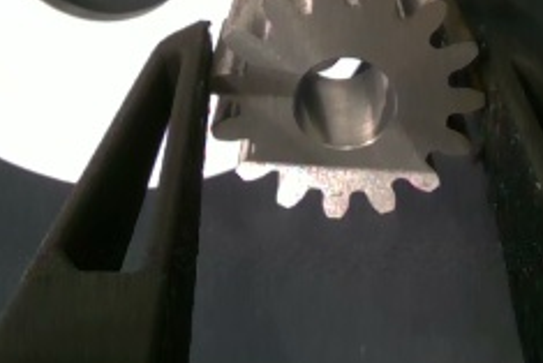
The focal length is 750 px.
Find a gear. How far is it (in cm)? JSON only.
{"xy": [340, 100], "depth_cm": 12.8}
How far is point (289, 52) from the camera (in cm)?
11.0
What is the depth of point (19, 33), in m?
0.180
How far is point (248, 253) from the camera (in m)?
0.201
